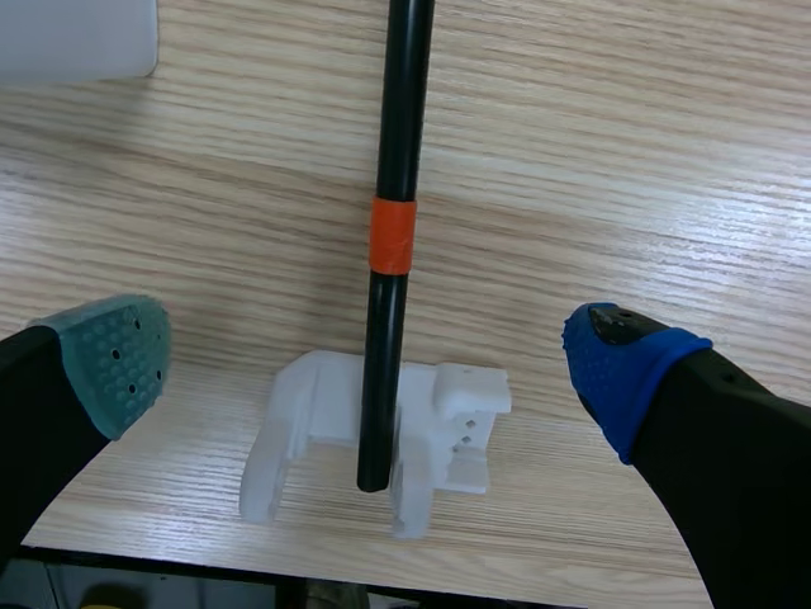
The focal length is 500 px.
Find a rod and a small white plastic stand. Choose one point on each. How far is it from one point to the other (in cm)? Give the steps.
Rod: at (375, 362), depth ≈ 16.1 cm
Small white plastic stand: at (449, 402), depth ≈ 18.0 cm
Difference in the image plane ≈ 3.0 cm
Depth difference = 18.0 - 16.1 = 1.9 cm
Total distance = √(difference in the image plane² + depth difference²) = √(3.0² + 1.9²) = 3.6 cm
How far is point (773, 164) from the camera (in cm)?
16.5
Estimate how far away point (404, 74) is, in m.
0.131
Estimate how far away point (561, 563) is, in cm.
25.6
